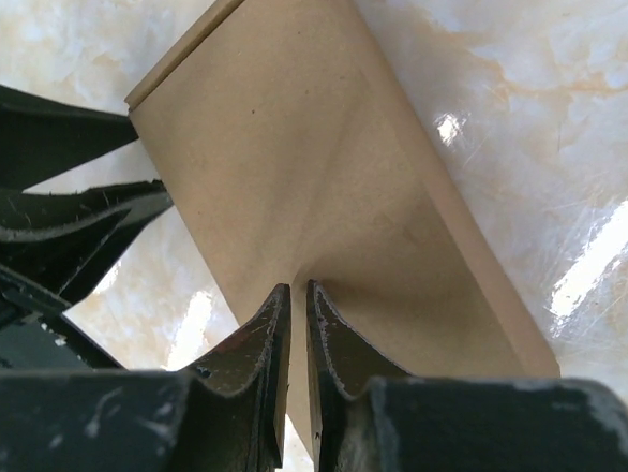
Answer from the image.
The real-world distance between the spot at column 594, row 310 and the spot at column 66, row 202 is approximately 20.7cm.
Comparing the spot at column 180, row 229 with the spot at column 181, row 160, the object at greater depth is the spot at column 180, row 229.
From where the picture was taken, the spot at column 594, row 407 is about 3.3cm away.
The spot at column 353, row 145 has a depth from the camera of 13.4cm.
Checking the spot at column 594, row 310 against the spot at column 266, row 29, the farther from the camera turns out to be the spot at column 594, row 310.
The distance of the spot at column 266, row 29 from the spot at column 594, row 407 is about 14.0cm.
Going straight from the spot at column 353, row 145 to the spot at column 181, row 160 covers 7.2cm.
